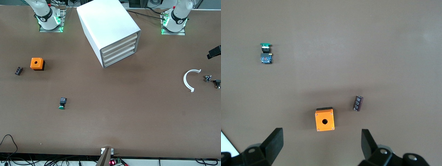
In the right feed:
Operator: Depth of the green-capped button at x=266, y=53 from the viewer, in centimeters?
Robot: 52.7 centimeters.
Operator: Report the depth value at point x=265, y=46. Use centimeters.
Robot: 52.2 centimeters.
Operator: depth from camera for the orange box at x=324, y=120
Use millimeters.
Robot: 548 millimeters.
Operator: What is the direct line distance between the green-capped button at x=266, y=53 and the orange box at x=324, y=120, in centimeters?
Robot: 35.4 centimeters.
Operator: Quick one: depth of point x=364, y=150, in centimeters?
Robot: 13.0 centimeters.
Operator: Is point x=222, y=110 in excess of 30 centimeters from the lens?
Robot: Yes.
